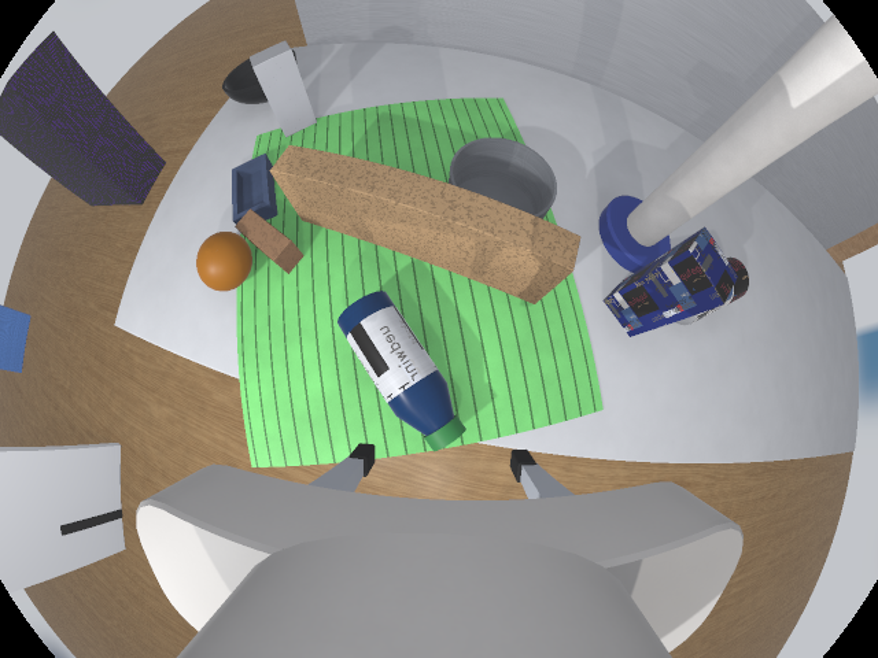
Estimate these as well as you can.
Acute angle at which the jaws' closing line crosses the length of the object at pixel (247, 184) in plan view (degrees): 68
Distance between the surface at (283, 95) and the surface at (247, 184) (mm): 110
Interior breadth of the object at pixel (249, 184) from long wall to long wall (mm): 32
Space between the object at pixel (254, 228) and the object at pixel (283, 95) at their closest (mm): 130
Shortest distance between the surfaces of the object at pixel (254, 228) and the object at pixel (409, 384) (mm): 81
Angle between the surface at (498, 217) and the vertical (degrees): 90
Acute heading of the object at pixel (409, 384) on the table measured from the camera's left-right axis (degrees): 56
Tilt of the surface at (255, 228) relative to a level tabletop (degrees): 0
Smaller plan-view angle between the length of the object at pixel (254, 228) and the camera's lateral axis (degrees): 36
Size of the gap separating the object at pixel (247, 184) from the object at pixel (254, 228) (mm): 5
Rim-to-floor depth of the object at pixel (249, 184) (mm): 16
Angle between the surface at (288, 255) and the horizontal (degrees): 89
